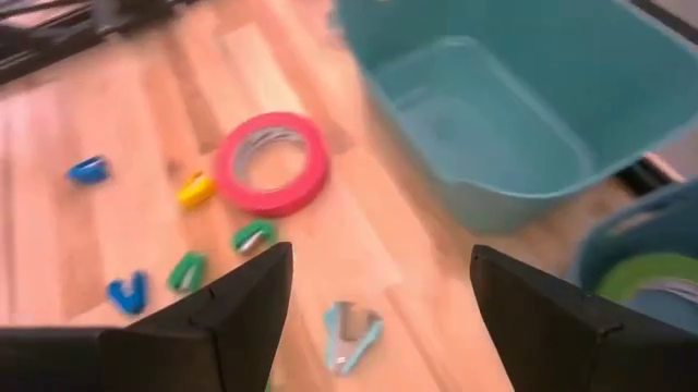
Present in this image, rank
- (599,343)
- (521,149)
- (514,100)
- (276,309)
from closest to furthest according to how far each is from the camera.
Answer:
(599,343), (276,309), (521,149), (514,100)

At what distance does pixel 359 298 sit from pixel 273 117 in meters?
0.214

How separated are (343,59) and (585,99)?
0.885ft

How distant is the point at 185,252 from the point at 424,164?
25.1 centimetres

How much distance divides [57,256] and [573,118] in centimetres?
55.0

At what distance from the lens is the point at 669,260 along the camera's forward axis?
0.893 ft

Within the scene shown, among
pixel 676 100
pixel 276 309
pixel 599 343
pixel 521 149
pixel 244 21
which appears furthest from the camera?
pixel 244 21

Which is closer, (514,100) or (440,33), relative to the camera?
(514,100)

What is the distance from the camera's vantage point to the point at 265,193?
0.348 meters

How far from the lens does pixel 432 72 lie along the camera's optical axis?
41.5 cm

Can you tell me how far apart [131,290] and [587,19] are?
0.473 meters

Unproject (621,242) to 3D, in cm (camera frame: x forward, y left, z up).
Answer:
(25.5, -19.7, -3.3)

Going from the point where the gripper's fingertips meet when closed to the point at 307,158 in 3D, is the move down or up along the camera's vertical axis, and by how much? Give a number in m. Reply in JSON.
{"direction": "up", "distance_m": 0.058}

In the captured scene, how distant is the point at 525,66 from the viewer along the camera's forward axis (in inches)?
14.67

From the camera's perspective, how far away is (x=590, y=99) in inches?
12.65

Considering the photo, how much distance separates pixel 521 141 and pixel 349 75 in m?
0.211

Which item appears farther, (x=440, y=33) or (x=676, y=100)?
(x=440, y=33)

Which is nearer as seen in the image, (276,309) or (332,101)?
(276,309)

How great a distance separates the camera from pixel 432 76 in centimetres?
41.2

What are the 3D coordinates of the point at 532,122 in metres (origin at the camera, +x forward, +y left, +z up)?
(0.366, -0.190, 0.078)

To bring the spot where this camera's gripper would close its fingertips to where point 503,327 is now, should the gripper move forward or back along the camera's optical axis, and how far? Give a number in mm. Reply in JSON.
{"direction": "back", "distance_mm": 23}

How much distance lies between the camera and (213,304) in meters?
0.067

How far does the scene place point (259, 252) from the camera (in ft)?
1.137

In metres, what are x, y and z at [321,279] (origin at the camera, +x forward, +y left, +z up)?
(0.327, 0.027, -0.076)

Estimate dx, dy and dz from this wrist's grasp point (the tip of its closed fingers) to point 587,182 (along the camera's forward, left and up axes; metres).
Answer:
(0.100, -0.130, 0.027)

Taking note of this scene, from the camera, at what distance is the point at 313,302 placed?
31.9cm

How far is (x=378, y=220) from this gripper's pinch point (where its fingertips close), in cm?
23.7
